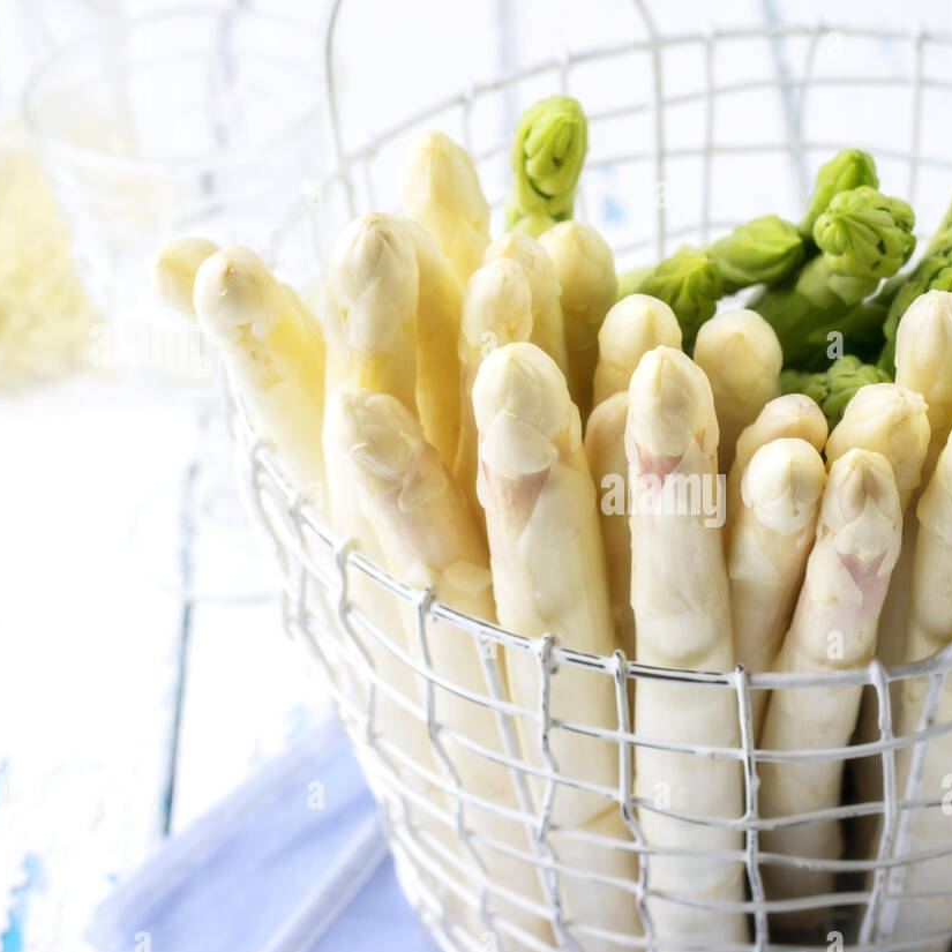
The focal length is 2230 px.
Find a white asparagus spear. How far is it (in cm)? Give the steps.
Position in the image: (352, 370)
Endpoints: (358, 220), (472, 929)
Apparent size = √((472 - 358)² + (929 - 220)²) = 718 px
Physical size ≈ 14.2 cm
Depth = focal length × physical size / apparent size = 2230 × 14.2 / 718 = 44.1 cm
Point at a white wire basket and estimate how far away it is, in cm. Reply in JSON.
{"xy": [514, 834], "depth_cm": 49.2}
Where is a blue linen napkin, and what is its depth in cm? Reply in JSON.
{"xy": [367, 936], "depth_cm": 54.7}
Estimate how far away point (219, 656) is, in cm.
62.7
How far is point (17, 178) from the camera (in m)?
0.715
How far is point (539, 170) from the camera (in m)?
0.477
